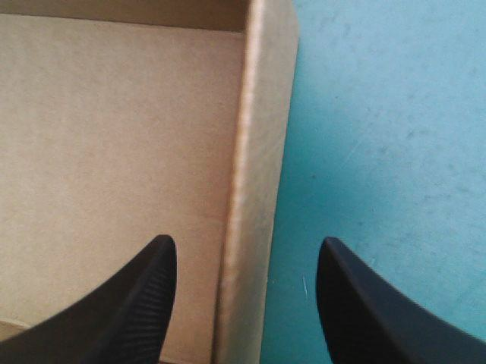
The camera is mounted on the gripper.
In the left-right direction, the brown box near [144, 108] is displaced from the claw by 2 inches left.
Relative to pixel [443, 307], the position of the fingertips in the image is higher.
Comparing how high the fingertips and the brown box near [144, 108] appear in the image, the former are lower.
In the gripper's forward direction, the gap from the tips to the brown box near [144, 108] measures 3 inches.
